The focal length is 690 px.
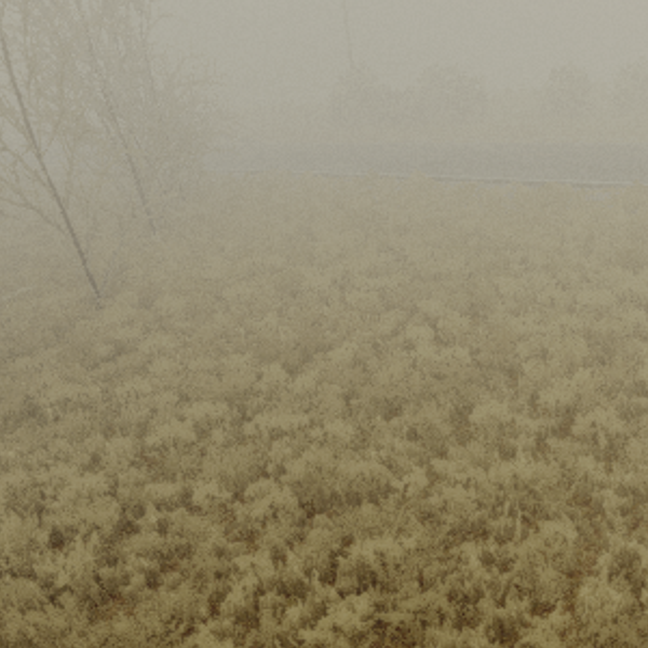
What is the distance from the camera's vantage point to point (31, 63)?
15.5 m

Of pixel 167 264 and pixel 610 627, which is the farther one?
pixel 167 264

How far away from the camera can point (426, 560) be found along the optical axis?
6650 mm

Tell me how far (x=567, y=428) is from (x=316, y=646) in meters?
4.44

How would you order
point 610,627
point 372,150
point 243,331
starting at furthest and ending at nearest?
point 372,150 → point 243,331 → point 610,627

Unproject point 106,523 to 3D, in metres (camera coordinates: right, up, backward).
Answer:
(-2.31, -2.23, -8.13)

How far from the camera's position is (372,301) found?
13.5 m

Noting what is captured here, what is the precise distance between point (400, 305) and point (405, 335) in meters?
1.65

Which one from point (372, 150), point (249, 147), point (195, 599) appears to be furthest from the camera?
point (249, 147)

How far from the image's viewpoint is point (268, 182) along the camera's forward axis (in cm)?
2844

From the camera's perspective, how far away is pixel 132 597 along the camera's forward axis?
7393 mm

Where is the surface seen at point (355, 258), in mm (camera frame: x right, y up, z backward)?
(789, 1440, -15739)

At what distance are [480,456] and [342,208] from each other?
14799 millimetres

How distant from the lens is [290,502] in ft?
25.7

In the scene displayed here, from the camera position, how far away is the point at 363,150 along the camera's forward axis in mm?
34386

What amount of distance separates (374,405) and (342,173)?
20.9 m

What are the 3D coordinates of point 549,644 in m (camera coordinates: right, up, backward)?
(1.68, -2.41, -4.79)

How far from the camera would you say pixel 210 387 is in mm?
10880

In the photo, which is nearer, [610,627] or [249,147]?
[610,627]

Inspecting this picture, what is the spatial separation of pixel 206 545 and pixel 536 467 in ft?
12.1

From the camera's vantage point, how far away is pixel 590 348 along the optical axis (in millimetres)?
10309

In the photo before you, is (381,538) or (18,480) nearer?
(381,538)
